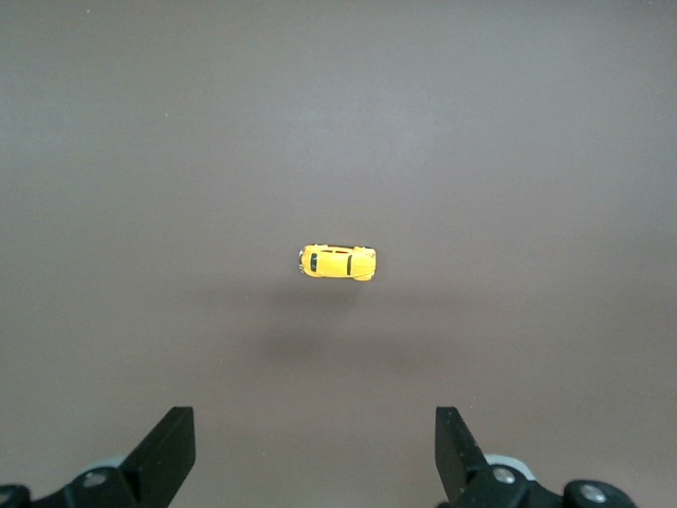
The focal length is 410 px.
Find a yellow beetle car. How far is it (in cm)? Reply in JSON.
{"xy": [336, 261], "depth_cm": 56.8}
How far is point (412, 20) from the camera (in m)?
0.55
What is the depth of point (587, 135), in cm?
56.3
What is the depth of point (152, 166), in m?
0.59
